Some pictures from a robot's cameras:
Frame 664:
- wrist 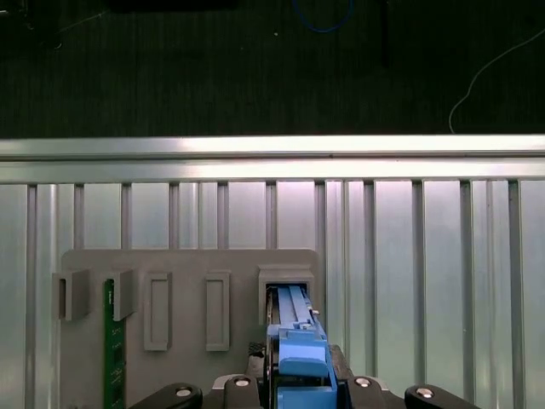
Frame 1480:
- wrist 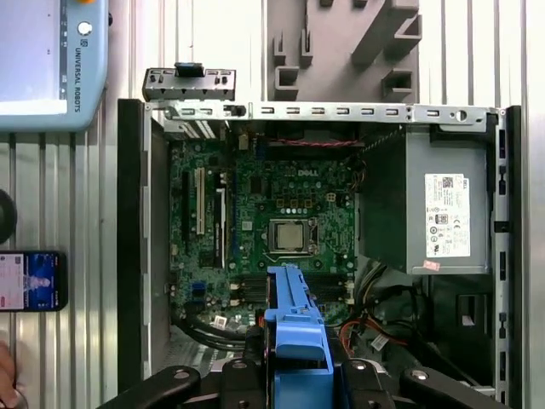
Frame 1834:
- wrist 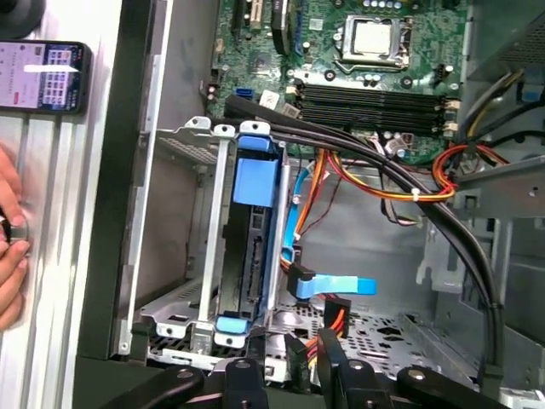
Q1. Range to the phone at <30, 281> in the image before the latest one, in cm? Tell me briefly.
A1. Estimated at 43.5 centimeters.

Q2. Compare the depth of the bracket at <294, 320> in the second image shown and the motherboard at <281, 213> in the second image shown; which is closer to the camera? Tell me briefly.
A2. Should be the bracket.

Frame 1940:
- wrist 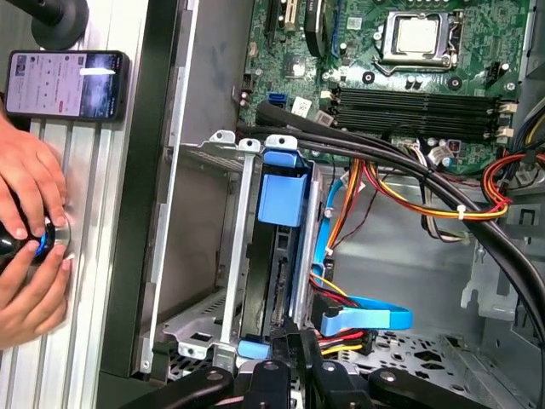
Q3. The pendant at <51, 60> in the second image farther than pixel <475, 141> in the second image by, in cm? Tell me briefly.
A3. Around 11.1 centimeters, I think.

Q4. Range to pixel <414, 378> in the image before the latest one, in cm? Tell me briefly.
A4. Looks like 10.4 centimeters.

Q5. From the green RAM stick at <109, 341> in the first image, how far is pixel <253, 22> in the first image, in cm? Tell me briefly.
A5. About 111.7 centimeters apart.

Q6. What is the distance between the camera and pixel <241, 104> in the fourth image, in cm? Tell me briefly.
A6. Roughly 32.5 centimeters.

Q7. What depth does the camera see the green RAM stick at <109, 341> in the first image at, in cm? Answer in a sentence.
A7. I'd estimate 24.5 centimeters.

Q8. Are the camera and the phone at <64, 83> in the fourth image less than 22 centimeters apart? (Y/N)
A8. N

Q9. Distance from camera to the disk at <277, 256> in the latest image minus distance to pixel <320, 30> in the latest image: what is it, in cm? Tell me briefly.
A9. About -7.8 centimeters.

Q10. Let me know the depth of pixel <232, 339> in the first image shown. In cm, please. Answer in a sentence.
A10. Its depth is about 26.3 centimeters.

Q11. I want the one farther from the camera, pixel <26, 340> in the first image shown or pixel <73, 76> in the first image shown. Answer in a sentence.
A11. Pixel <73, 76> in the first image shown is further away.

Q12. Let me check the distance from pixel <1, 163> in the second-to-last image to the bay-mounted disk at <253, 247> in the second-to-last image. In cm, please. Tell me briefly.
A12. Approximately 33.3 centimeters.

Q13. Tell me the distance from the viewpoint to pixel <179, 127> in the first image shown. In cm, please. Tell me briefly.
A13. 110.1 centimeters.

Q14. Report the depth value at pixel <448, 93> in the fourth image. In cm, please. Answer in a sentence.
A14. It's about 29.7 centimeters away.

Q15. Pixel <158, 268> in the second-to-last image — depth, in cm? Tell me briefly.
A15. 27.0 centimeters, roughly.

